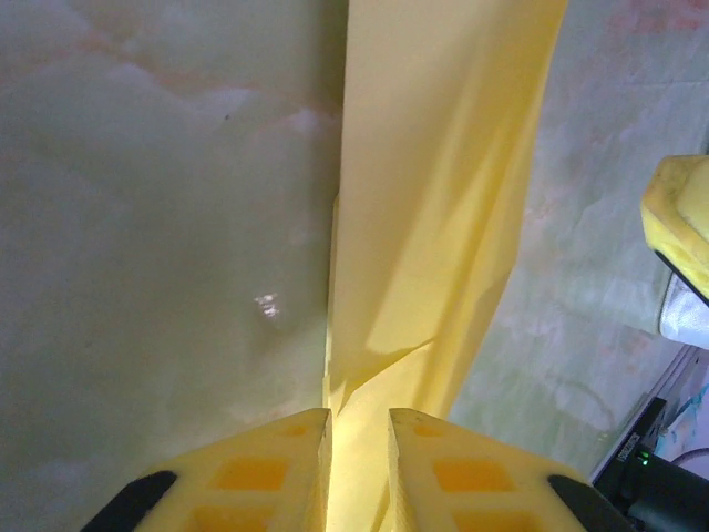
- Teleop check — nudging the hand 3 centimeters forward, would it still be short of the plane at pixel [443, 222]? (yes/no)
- yes
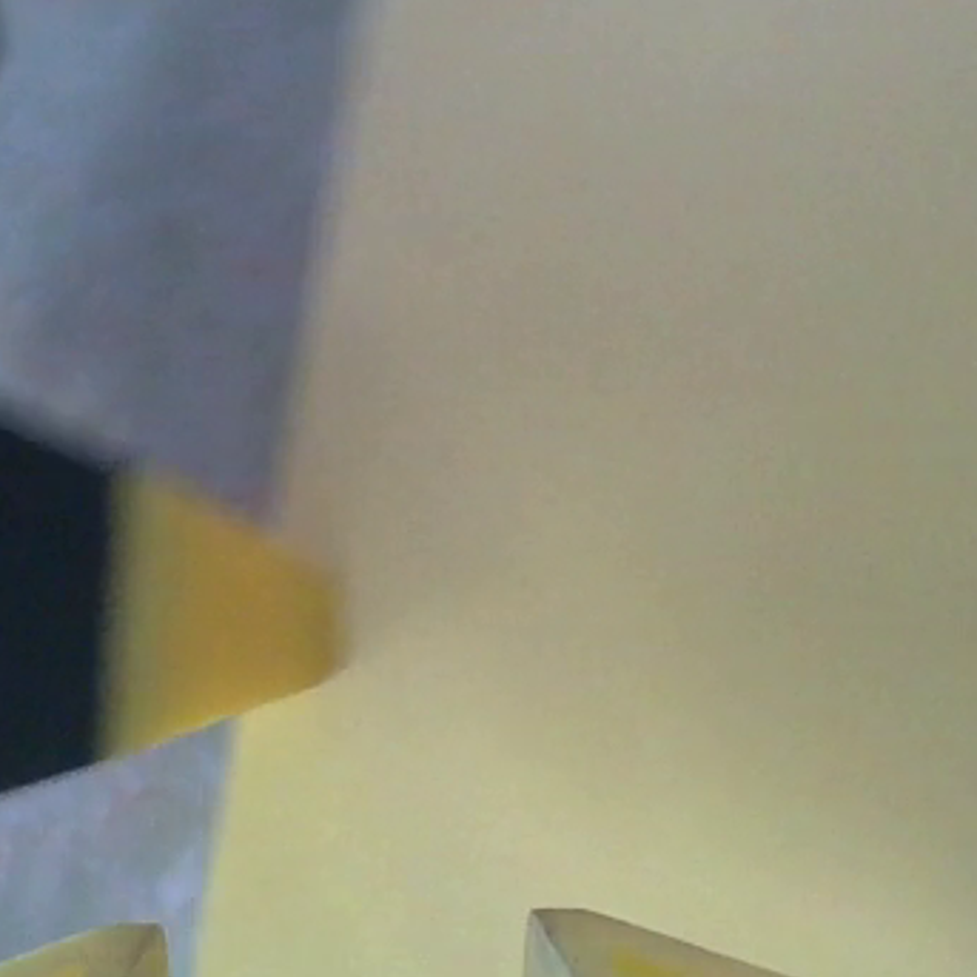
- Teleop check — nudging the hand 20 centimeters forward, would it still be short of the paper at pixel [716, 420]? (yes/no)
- no
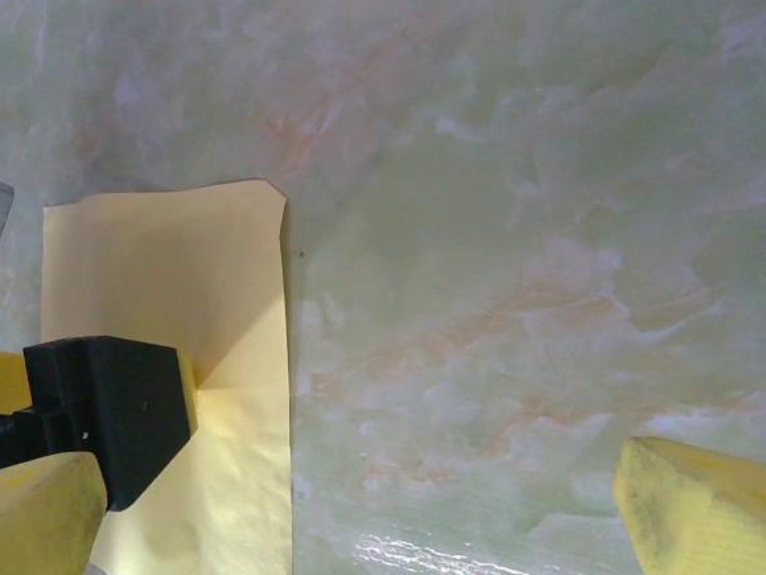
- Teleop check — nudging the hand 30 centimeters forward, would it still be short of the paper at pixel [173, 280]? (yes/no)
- no
